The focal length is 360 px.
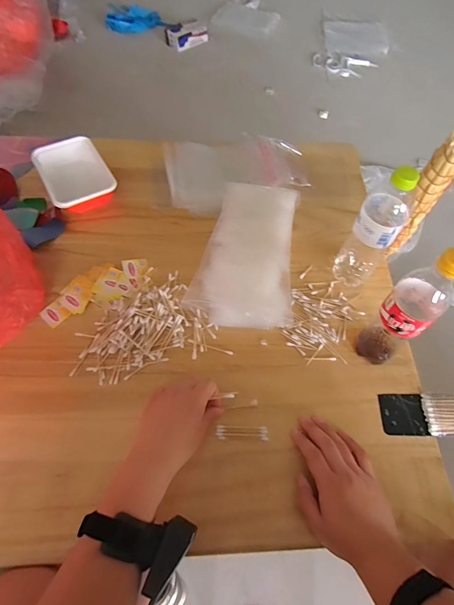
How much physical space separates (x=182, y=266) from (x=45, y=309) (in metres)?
0.230

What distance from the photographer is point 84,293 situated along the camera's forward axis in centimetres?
59.6

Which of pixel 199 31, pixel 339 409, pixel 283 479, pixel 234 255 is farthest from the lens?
pixel 199 31

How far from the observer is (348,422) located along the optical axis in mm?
503

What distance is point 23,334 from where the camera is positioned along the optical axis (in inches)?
22.07

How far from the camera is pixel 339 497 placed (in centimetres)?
42.2

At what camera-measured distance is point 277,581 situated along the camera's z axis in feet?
2.671

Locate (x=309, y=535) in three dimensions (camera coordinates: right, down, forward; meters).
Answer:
(0.102, 0.289, 0.430)

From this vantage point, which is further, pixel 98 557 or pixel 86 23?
pixel 86 23

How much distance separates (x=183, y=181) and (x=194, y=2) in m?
1.992

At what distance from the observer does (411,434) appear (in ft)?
1.630

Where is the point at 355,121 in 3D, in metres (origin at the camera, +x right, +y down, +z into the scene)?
(0.578, -0.811, 1.587)

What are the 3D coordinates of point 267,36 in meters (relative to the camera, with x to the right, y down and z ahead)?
(0.209, -1.359, 1.841)

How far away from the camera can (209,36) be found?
183.0 centimetres

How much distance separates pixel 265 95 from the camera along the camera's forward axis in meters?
1.677

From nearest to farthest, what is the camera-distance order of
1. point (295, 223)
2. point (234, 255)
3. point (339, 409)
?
point (339, 409) → point (234, 255) → point (295, 223)

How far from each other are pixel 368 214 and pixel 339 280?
5.94 inches

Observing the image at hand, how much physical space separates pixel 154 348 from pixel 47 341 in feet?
0.546

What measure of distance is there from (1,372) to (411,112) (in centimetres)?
185.5

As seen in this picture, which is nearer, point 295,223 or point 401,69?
point 295,223

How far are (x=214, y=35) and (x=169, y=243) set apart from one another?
1715 millimetres

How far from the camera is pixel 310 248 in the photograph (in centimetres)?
65.4

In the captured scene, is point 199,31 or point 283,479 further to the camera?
point 199,31
